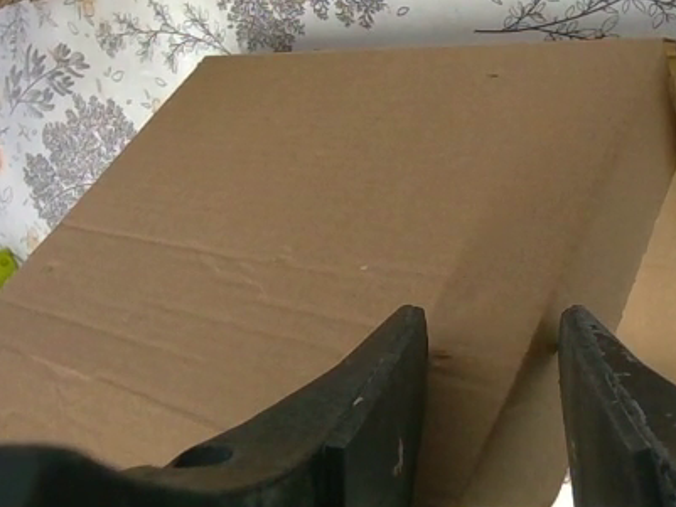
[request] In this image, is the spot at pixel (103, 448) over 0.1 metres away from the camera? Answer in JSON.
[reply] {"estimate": true}
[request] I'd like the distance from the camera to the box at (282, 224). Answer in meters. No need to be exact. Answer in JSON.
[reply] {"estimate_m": 0.21}
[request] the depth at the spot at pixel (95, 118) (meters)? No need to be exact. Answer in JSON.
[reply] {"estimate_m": 0.44}
